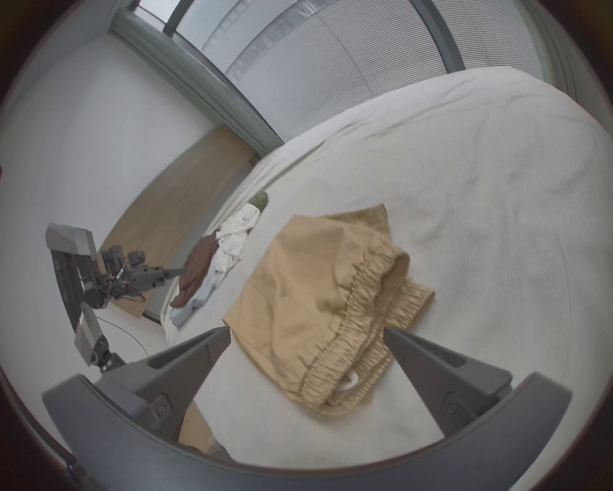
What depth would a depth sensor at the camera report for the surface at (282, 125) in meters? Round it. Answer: 1.17
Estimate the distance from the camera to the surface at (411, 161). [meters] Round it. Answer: 0.25
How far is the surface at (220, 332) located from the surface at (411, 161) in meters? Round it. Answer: 0.36
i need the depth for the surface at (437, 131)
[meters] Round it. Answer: 0.25
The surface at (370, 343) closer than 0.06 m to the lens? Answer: No.
